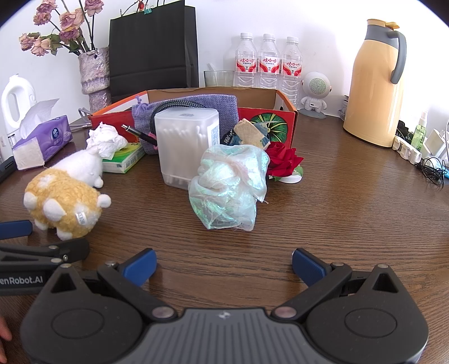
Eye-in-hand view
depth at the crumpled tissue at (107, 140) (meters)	0.241
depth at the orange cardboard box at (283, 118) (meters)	0.253
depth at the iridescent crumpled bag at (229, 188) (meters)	0.158
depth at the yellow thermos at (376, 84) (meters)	0.307
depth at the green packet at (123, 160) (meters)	0.254
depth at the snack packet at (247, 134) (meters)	0.215
